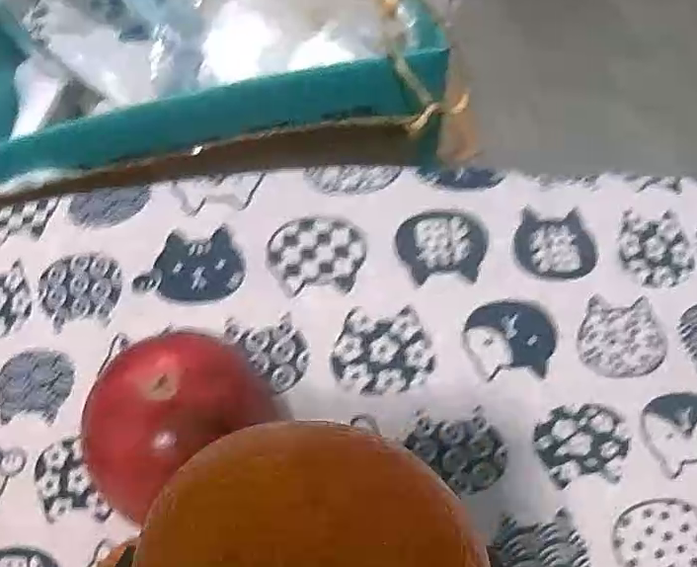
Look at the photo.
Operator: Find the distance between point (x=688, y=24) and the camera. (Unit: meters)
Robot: Looks like 1.138 m.
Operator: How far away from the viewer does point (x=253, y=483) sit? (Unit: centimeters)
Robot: That's 7.9 cm.
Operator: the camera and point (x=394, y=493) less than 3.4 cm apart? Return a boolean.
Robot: false
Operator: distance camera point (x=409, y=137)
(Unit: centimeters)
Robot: Its depth is about 41.5 cm.
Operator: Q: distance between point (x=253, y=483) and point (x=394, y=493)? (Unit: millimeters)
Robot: That's roughly 20 mm.
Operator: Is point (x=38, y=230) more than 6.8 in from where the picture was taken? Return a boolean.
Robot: true
